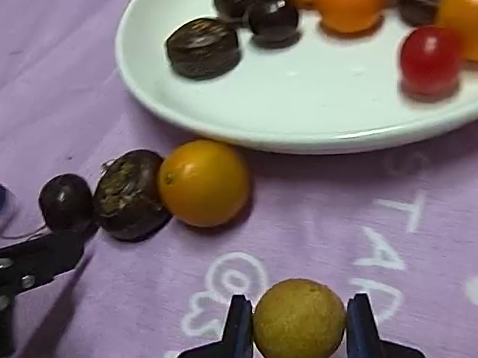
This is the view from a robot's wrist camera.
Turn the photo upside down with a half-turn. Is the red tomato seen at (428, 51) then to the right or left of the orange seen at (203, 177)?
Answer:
left
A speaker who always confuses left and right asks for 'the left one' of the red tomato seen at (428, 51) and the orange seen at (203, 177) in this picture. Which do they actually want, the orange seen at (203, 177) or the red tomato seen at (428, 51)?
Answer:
the red tomato
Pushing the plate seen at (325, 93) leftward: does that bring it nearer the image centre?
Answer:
yes
